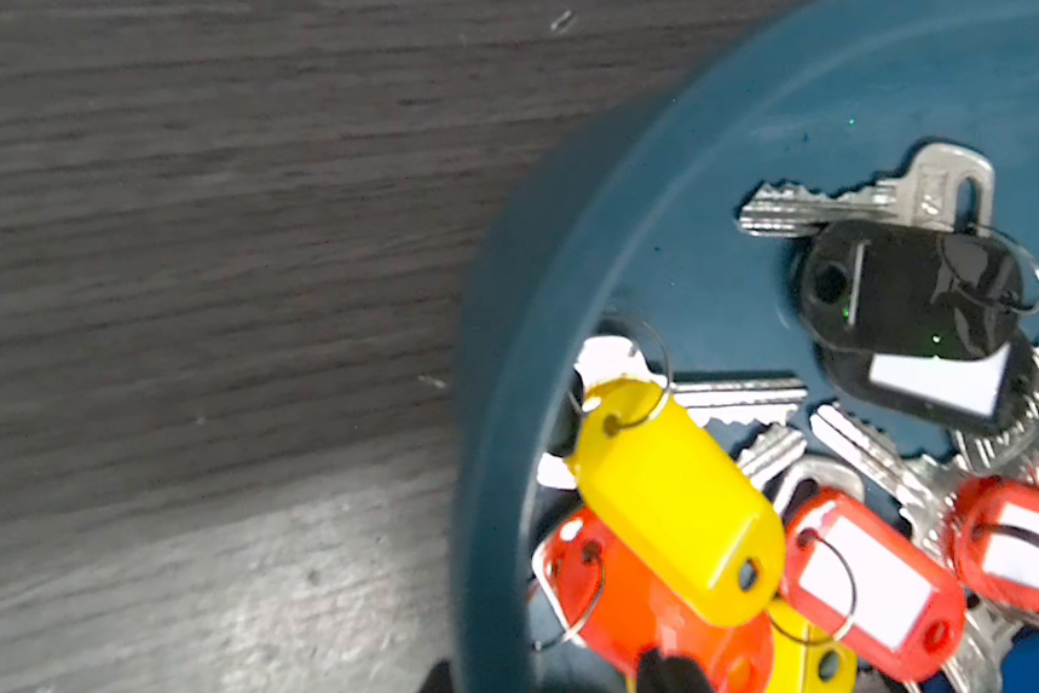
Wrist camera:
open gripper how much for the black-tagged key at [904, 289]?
1.9 centimetres
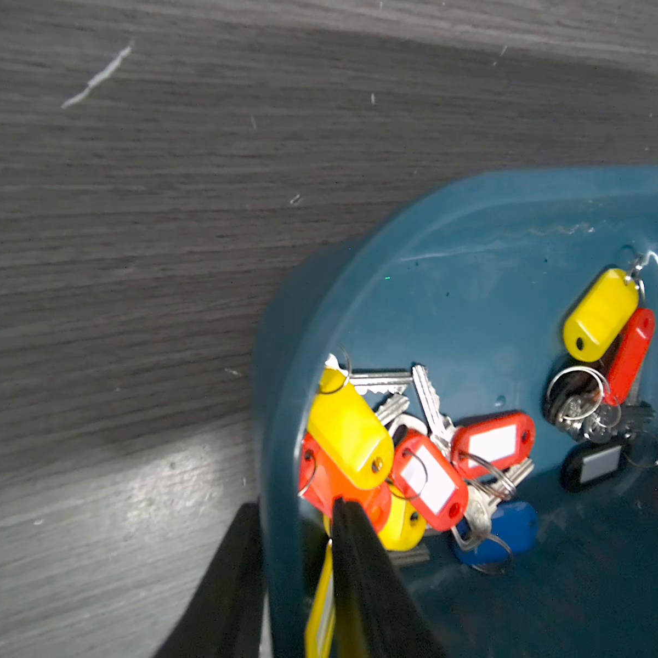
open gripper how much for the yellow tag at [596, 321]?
2.2 centimetres
